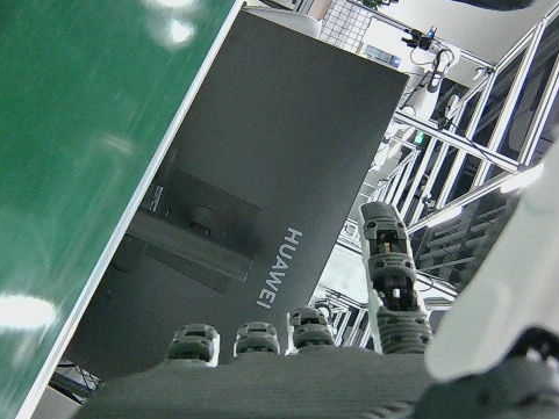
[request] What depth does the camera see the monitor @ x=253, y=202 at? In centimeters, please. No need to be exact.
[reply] I'd say 68 centimeters.
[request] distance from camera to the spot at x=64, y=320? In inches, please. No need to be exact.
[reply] Depth: 11 inches.
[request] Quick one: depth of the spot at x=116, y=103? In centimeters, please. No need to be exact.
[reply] Looks like 23 centimeters.
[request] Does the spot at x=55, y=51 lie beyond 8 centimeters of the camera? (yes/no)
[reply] Yes.
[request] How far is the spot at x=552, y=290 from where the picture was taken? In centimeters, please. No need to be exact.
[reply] It's 7 centimeters away.
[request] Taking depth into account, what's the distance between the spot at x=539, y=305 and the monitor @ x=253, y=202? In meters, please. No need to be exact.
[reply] About 0.61 meters, straight-line.
